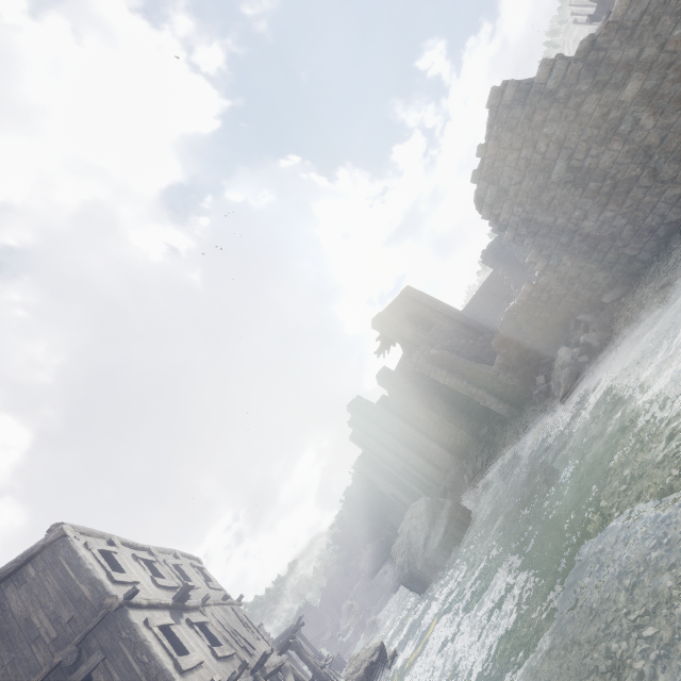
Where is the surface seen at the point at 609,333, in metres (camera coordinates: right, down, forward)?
(10.05, -0.26, 12.74)

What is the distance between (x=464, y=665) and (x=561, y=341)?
13218 mm

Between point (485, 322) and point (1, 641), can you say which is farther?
point (485, 322)

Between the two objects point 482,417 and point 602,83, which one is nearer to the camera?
point 602,83

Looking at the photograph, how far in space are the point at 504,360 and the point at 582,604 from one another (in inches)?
547

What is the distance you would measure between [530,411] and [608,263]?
8869 mm

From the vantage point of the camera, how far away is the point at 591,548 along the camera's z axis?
7.42 metres

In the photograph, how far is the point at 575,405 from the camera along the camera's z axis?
13.1 meters

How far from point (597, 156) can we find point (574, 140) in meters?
0.92

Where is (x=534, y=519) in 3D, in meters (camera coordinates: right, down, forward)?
(6.63, 6.12, 11.62)

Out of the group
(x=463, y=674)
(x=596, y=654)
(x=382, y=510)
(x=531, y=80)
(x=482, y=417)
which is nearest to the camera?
(x=596, y=654)

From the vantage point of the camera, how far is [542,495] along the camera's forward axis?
1185cm

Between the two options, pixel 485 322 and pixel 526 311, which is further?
pixel 485 322

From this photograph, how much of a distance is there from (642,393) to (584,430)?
109 inches

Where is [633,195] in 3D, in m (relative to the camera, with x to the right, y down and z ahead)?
(9.65, -4.78, 11.20)

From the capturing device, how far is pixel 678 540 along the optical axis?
5270 millimetres

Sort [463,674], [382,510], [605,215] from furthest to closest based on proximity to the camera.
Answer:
1. [382,510]
2. [605,215]
3. [463,674]

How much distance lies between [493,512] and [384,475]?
32.1m

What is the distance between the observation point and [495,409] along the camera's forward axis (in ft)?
71.6

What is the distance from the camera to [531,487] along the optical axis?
44.4 ft

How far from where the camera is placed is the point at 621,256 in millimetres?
12453

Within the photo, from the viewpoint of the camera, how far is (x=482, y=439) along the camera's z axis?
966 inches

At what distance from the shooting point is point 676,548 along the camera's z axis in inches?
206
